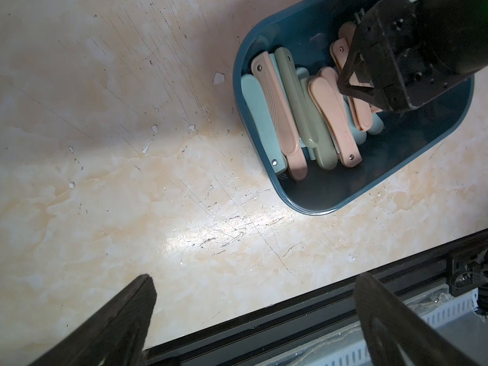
Prompt: How far does the storage box at <390, 155> sit to either side of the jaws (centimeters)?
Response: 14.9 cm to the right

Prompt: I need the approach-axis distance from the fingertips to the storage box at <390, 155>. I need it in centimeters.
Response: 14.8 cm

